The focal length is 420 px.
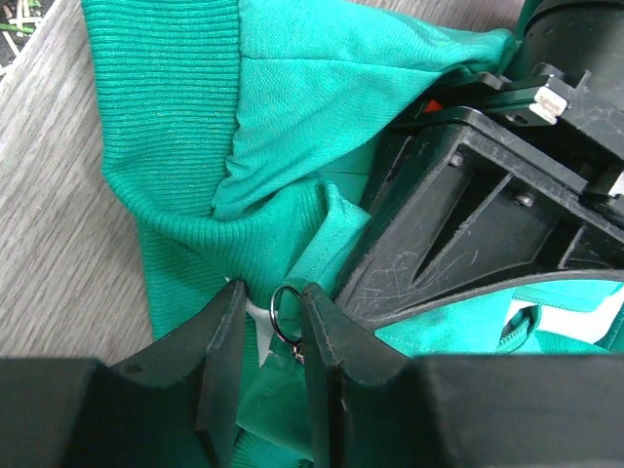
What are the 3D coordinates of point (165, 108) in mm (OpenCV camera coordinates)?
(-43, -36, 119)

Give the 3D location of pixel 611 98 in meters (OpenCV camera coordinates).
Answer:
(0.090, -0.041, 0.134)

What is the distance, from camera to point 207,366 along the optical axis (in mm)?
76

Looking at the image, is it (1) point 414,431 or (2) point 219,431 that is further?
(2) point 219,431

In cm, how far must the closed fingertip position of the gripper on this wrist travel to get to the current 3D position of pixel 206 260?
2.6

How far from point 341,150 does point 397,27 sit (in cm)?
4.1

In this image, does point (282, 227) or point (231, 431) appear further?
point (282, 227)

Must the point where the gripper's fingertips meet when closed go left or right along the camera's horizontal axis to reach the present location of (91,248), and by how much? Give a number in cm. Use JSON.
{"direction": "left", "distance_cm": 6.0}

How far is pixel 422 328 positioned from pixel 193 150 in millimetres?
107

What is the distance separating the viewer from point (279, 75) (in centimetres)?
12.7

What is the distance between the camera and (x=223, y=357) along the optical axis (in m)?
0.089

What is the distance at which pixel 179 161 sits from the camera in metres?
0.128

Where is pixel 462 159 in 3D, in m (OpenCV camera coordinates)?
(0.047, -0.023, 0.137)

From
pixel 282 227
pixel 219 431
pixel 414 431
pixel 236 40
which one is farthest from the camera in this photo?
pixel 282 227

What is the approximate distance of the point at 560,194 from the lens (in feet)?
0.449

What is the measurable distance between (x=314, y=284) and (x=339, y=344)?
0.050m

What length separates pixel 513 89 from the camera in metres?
0.123

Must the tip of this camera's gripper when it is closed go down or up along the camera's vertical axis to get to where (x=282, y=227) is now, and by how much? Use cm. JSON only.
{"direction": "up", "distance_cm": 2.2}

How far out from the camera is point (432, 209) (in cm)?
14.2

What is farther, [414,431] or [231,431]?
[231,431]

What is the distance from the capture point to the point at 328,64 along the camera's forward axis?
0.425ft

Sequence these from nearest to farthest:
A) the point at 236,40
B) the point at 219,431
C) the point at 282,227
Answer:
1. the point at 219,431
2. the point at 236,40
3. the point at 282,227

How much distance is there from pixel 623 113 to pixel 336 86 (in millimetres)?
80

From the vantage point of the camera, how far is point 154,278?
0.475 ft

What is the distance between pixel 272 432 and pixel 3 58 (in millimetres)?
150

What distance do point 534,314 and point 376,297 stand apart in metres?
0.172

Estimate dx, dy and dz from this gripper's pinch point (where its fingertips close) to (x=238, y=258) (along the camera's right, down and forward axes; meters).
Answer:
(-0.010, -0.012, -0.011)
